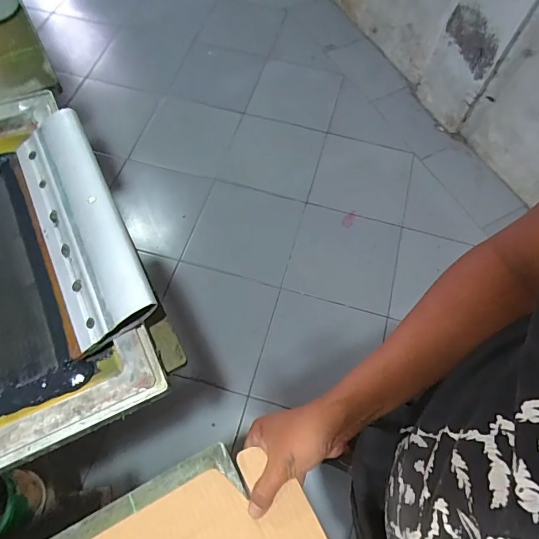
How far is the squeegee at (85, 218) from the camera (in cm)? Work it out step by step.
Edges: (49, 116), (119, 335)
Actual size ≈ 27.1 cm
Size in pixels = √((119 − 49)² + (335 − 116)²) = 230 px
Focal length ≈ 390 px
Depth = focal length × actual size ÷ size in pixels = 390 × 27.1 ÷ 230 = 46.0 cm
